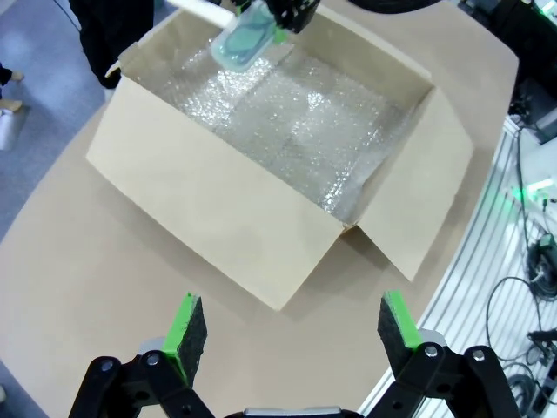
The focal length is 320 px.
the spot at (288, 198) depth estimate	33.0 centimeters
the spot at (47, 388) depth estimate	33.1 centimeters
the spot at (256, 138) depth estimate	43.8 centimeters
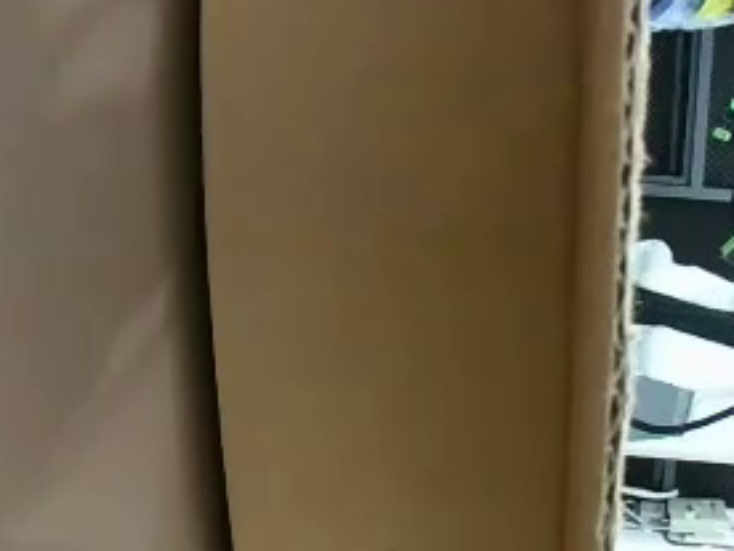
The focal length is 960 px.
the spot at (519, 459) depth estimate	22.6 centimeters
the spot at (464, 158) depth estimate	21.6 centimeters
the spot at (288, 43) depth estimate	22.3 centimeters
